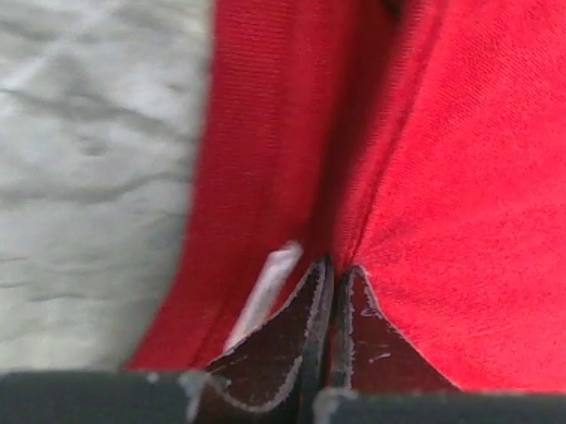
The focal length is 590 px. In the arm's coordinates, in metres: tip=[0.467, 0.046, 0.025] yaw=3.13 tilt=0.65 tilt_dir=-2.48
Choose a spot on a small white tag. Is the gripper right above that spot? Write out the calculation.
Small white tag: pixel (264, 285)
Spot straight below the gripper: (324, 257)
Gap right in the image ≈ -0.018 m
Gap up in the image ≈ -0.001 m
Image right, in the arm's axes = (cos(yaw), sin(yaw)) = (cos(3.13), sin(3.13)) = (-1.000, 0.012)
Image up, in the arm's axes = (-sin(yaw), cos(yaw)) = (-0.012, -1.000)
Move = gap right × image right + gap up × image up = -0.018 × (-1.000, 0.012) + (-0.001) × (-0.012, -1.000) = (0.018, 0.001) m
New position = tip + move = (0.467, 0.046) + (0.018, 0.001) = (0.485, 0.047) m
Length of the move = √(0.018² + 0.001²) = 0.018 m
Lined up (within 0.02 m)? 0.018 < 0.02, so yes
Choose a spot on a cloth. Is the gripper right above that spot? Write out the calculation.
Cloth: pixel (517, 217)
Spot straight below the gripper: (324, 257)
Gap right in the image ≈ 0.066 m
Gap up in the image ≈ -0.005 m, after correcting for the viewing angle (in raw pixels, the point is above the landing spot)
Image right, in the arm's axes = (cos(yaw), sin(yaw)) = (cos(3.13), sin(3.13)) = (-1.000, 0.012)
Image up, in the arm's axes = (-sin(yaw), cos(yaw)) = (-0.012, -1.000)
Move = gap right × image right + gap up × image up = 0.066 × (-1.000, 0.012) + (-0.005) × (-0.012, -1.000) = (-0.066, 0.006) m
New position = tip + move = (0.467, 0.046) + (-0.066, 0.006) = (0.401, 0.052) m
Length of the move = √((-0.066)² + 0.006²) = 0.066 m
Lined up (within 0.02 m)? 0.066 ≥ 0.02, so no
